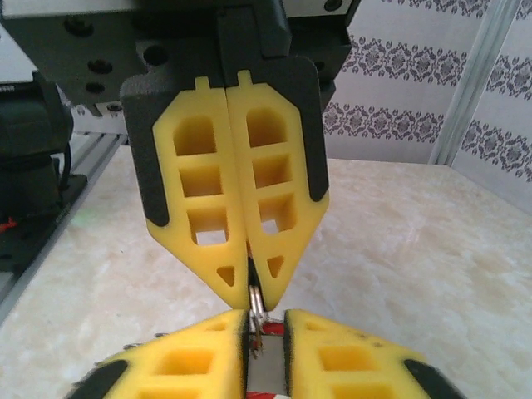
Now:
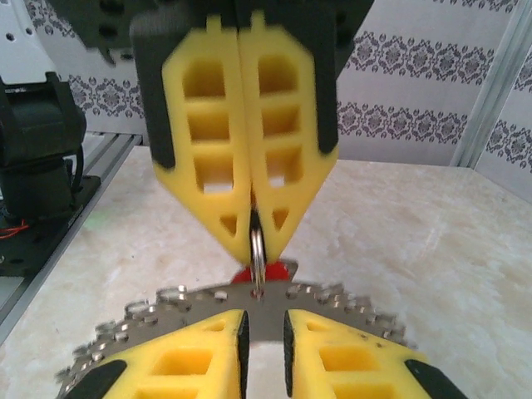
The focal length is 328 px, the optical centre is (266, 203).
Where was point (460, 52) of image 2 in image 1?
[436, 55]
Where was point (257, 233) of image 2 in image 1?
moved
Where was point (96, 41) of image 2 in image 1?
moved
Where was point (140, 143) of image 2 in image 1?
[126, 143]
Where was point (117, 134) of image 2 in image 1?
[102, 134]
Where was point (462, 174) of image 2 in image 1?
[440, 172]
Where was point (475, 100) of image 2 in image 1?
[450, 101]
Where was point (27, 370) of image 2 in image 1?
[20, 359]
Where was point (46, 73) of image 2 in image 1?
[33, 73]
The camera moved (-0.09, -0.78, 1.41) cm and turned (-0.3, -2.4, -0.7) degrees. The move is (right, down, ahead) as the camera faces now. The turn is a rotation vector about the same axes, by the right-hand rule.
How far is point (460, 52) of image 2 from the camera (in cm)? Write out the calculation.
Same point in image 1: (436, 55)
Lens distortion: small
Without the rotation = (436, 55) rotated by (0.3, 2.4, 0.7) degrees = (456, 52)
Disparity in x = 456 - 460 = -4 px, too small to triangulate
Estimated depth ≈ 65.4 cm
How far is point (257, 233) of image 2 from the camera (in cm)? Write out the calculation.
Same point in image 1: it moved, so can't triangulate
Estimated depth ≈ 9.5 cm
